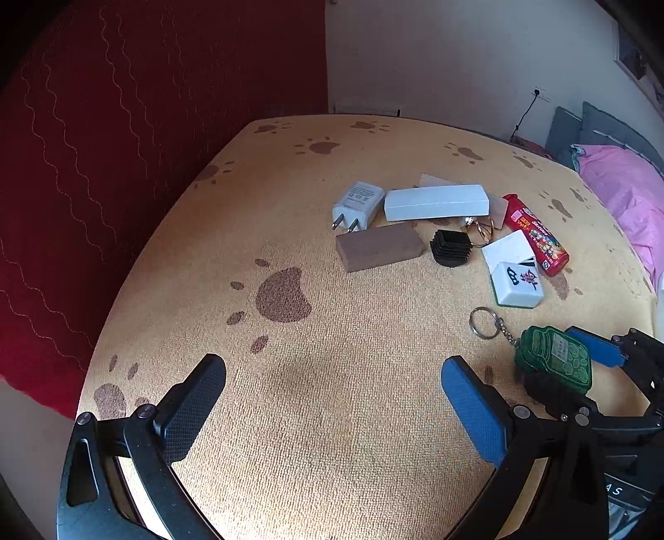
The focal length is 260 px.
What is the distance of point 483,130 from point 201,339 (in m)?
1.81

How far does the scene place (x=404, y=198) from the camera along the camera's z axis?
203mm

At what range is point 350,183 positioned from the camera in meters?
0.25

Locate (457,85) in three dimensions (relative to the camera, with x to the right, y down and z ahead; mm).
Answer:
(748, -1176, 1045)

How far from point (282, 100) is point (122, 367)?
712 mm

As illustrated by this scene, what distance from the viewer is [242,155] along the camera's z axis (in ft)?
1.00

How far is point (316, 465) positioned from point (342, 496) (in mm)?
22

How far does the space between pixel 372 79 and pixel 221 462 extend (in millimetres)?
1694

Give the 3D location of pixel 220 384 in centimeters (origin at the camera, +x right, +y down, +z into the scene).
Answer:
(-5.0, 4.6, 10.0)

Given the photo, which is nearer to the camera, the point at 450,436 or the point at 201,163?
the point at 450,436

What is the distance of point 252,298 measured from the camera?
0.549 feet

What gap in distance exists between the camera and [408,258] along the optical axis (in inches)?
7.35

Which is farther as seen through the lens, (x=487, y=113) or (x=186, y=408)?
(x=487, y=113)

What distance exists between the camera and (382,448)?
0.11 metres

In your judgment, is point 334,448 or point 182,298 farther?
point 182,298

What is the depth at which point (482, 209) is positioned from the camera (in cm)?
17.9

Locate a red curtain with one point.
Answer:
(104, 166)

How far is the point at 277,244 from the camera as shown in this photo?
19.8cm
